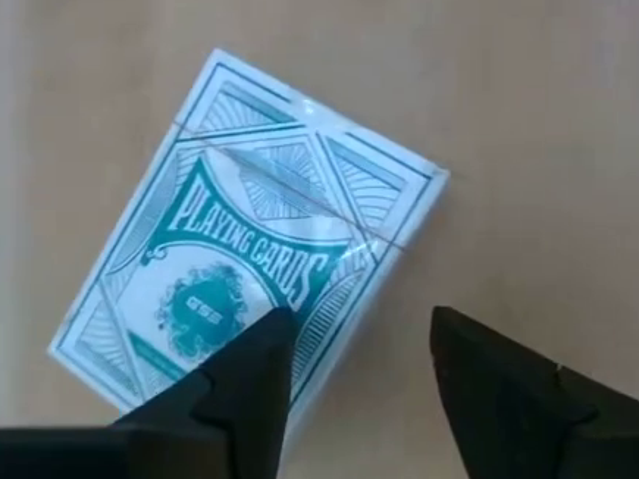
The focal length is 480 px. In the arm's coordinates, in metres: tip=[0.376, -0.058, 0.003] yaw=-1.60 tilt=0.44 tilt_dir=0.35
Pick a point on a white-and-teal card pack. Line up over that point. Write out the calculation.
White-and-teal card pack: pixel (282, 203)
Where the gripper would land: (358, 321)
Gap right in the image ≈ -0.018 m
Gap up in the image ≈ 0.028 m
Image right, in the arm's axes = (cos(yaw), sin(yaw)) = (cos(-1.60), sin(-1.60)) = (-0.029, -1.000)
Image up, in the arm's axes = (-sin(yaw), cos(yaw)) = (1.000, -0.029)
Move = gap right × image right + gap up × image up = -0.018 × (-0.029, -1.000) + 0.028 × (1.000, -0.029) = (0.029, 0.017) m
Target = tip + move = (0.376, -0.058) + (0.029, 0.017) = (0.405, -0.041) m
Length of the move = √(0.029² + 0.017²) = 0.034 m
Already lined up (within 0.02 m)? 0.034 ≥ 0.02, so no
